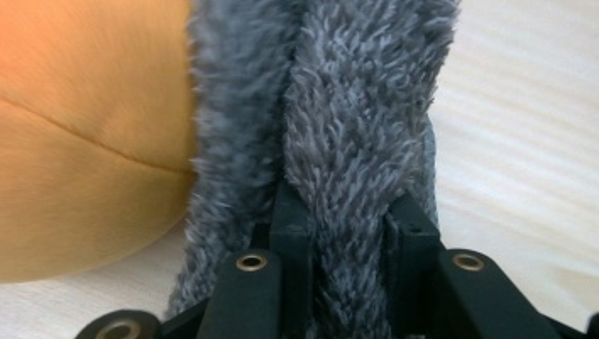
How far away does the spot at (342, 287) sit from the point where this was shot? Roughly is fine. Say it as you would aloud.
Seventy-seven millimetres
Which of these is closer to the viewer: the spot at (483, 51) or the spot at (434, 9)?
The spot at (434, 9)
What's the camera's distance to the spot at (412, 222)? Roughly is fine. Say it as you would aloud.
Seventy-five millimetres
